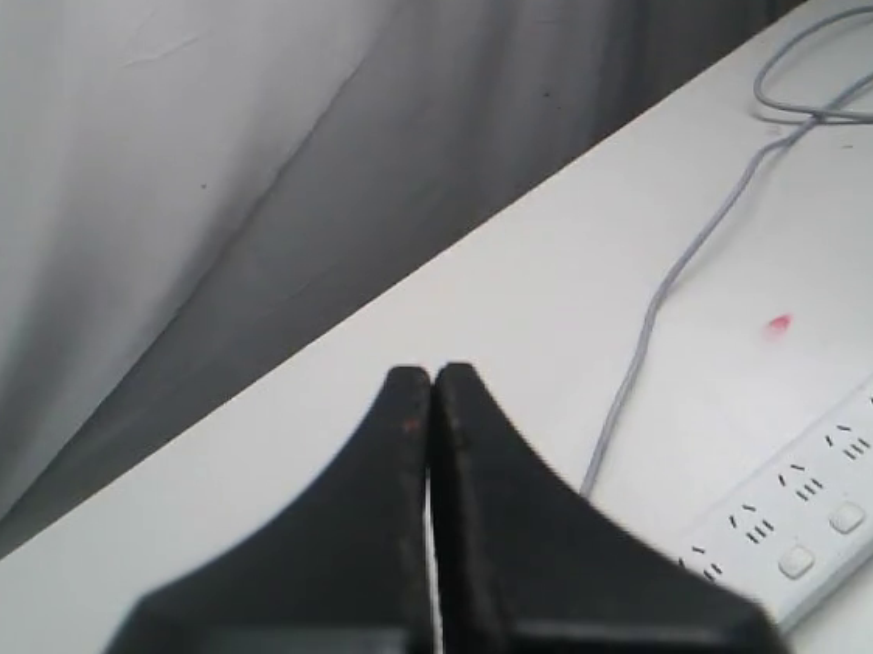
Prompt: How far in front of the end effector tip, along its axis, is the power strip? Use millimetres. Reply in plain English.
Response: 283 millimeters or so.

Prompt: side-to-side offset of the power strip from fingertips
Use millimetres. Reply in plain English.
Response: Probably 245 millimeters to the right.

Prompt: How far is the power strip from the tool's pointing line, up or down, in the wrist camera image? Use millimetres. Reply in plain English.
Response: Shift 232 millimeters down to line up.

